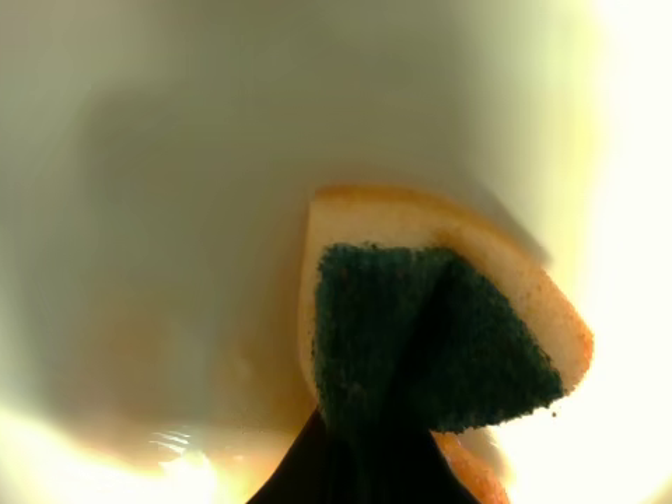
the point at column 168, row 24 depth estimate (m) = 0.075
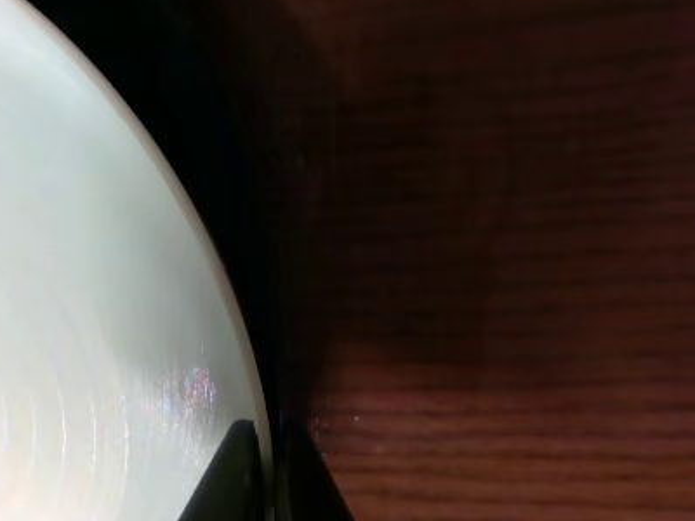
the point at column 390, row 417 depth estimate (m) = 0.122
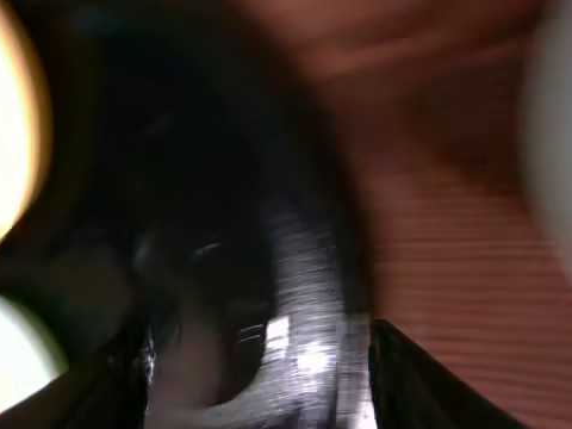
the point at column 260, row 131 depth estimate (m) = 0.175
